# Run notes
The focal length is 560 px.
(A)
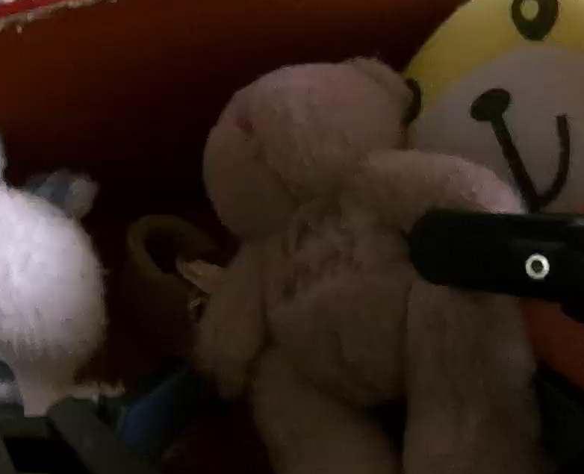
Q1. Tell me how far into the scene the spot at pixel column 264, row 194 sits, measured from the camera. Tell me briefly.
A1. Close to 15.1cm.

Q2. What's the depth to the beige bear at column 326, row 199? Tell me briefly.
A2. Depth: 14.4cm.

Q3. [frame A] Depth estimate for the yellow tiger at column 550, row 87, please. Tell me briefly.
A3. Looks like 13.7cm.

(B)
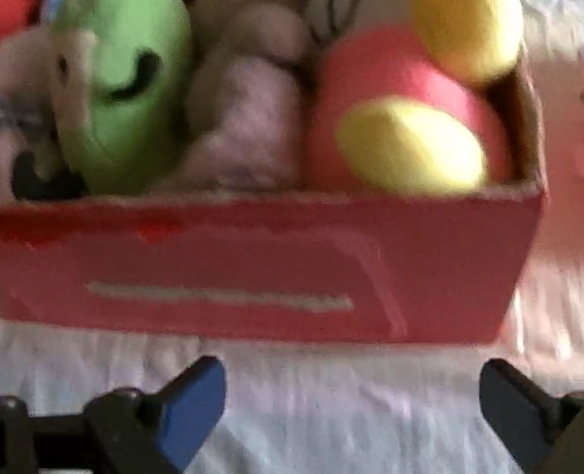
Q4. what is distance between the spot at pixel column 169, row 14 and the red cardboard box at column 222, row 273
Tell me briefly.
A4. Roughly 12.1cm.

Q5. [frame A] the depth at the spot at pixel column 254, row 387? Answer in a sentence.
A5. The depth is 14.6cm.

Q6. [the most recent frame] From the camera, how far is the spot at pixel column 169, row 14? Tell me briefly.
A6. Close to 23.3cm.

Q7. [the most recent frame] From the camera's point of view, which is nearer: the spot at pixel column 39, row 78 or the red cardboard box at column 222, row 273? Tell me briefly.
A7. the red cardboard box at column 222, row 273

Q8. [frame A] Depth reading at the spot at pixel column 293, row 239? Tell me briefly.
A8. Looks like 14.5cm.

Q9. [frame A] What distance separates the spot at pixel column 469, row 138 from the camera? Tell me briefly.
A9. Roughly 15.0cm from the viewpoint.

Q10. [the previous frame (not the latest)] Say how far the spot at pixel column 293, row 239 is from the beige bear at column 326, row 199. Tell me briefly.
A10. 1.4cm

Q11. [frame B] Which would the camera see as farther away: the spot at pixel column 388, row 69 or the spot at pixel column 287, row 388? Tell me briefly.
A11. Probably the spot at pixel column 287, row 388.

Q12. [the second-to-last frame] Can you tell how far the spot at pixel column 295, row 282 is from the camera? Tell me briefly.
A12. Around 14.0cm.

